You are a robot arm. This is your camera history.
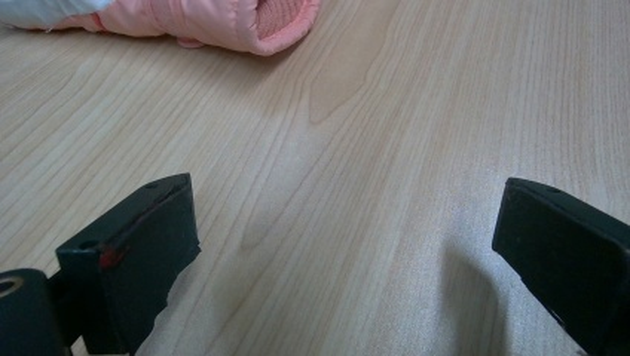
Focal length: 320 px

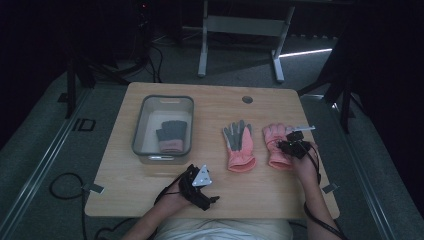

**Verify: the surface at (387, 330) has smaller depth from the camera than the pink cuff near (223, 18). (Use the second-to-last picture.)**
Yes.

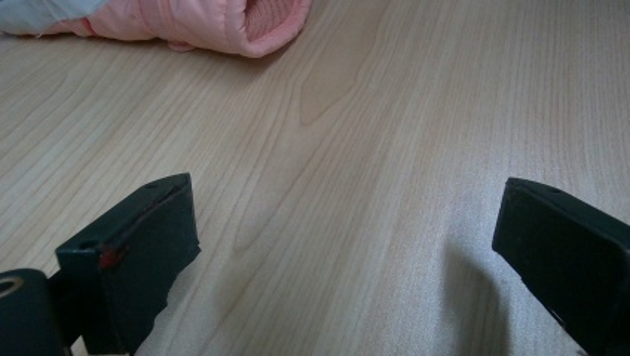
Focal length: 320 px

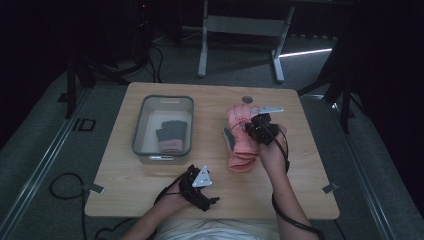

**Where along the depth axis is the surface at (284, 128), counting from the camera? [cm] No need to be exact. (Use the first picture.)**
14 cm.

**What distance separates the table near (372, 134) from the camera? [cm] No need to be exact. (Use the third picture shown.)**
13 cm.

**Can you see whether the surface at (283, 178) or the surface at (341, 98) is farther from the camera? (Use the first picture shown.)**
The surface at (341, 98).

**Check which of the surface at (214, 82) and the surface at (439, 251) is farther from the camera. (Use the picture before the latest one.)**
The surface at (214, 82).

